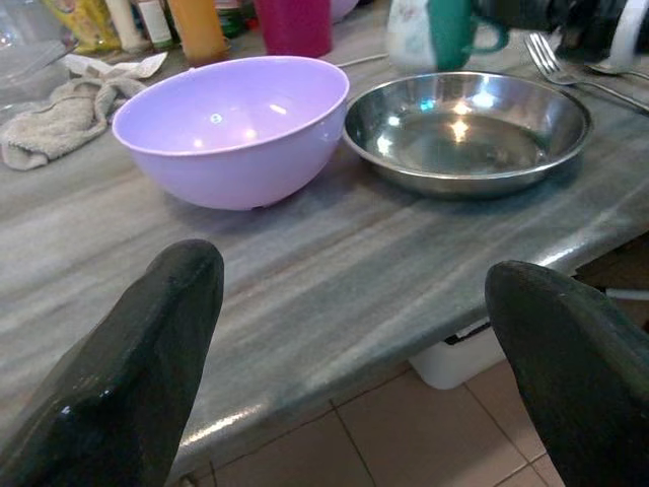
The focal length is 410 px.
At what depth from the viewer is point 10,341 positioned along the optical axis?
0.666 ft

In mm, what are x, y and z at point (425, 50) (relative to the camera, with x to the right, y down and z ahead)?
(78, -156, 334)

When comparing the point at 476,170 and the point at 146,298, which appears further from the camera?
the point at 476,170

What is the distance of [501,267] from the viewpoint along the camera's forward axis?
98mm

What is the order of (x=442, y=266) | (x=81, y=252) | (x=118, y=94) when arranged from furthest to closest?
(x=118, y=94)
(x=81, y=252)
(x=442, y=266)

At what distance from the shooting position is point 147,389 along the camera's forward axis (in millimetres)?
60

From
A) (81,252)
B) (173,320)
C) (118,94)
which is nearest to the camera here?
(173,320)

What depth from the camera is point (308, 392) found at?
0.172m

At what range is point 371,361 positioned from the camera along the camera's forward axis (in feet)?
0.591

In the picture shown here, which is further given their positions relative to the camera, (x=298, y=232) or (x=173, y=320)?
(x=298, y=232)

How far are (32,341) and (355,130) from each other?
223 millimetres

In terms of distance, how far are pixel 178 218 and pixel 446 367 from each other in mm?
699

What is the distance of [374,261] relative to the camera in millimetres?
219

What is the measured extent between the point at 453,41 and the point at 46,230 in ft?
1.088

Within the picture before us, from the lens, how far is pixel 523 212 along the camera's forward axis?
233mm

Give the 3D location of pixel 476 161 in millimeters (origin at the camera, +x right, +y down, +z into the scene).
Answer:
(99, -54, 276)

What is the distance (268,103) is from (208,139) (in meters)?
0.051

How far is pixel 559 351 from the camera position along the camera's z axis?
0.072 meters

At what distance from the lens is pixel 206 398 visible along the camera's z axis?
170 mm

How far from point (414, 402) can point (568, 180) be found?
29.29 inches

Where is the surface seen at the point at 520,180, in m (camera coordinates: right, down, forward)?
(0.105, -0.034, 0.225)

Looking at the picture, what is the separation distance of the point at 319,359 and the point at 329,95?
17.6 centimetres

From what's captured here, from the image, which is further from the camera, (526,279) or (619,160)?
(619,160)
